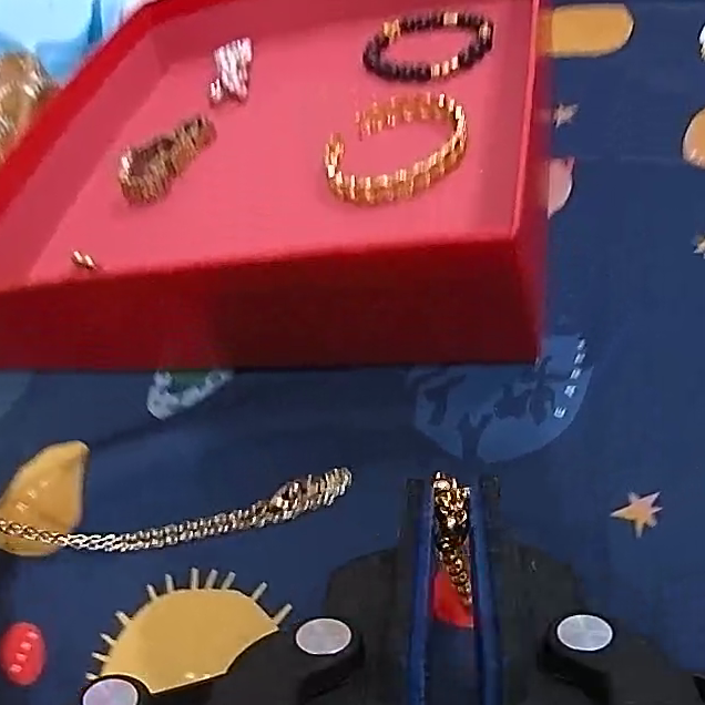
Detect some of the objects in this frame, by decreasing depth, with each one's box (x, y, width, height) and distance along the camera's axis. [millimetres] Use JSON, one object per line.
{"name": "silver hair clip", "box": [208, 39, 44, 66], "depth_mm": 338}
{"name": "black beaded bracelet", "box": [364, 10, 129, 72], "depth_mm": 311}
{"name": "gold ring", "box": [119, 115, 97, 89], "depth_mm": 288}
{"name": "gold bracelet", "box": [325, 93, 143, 113], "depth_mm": 247}

